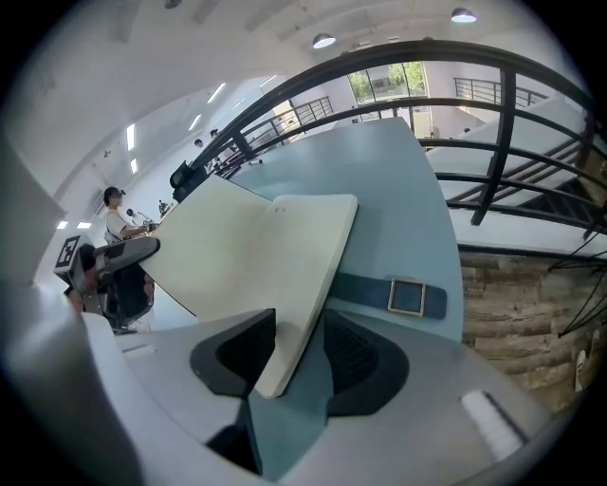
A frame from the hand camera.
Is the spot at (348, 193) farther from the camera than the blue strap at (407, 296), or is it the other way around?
spot at (348, 193)
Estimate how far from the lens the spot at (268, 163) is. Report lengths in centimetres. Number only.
49.1
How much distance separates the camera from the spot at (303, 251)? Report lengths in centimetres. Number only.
14.1
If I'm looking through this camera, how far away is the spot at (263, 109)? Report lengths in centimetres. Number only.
56.7
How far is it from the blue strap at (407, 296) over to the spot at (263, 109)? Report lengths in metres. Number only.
0.894
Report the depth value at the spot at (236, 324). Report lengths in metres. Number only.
0.075
